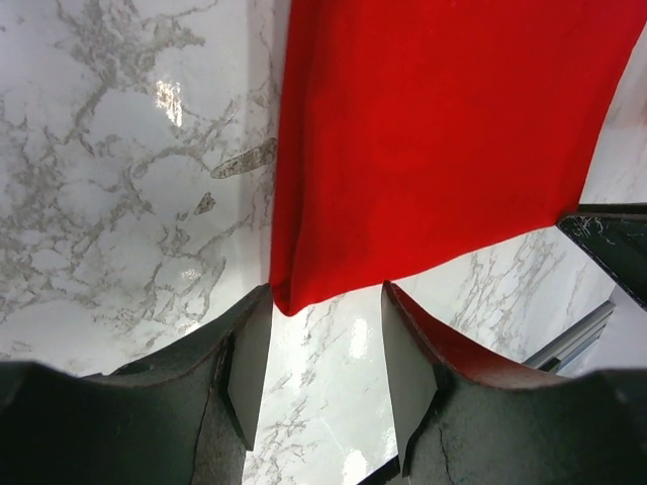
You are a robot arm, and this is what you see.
The lateral shift required before the jaws line up with the red cloth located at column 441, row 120 is 51 millimetres right.
Along the tool axis, the red cloth sits beyond the tool tip by 72 millimetres.
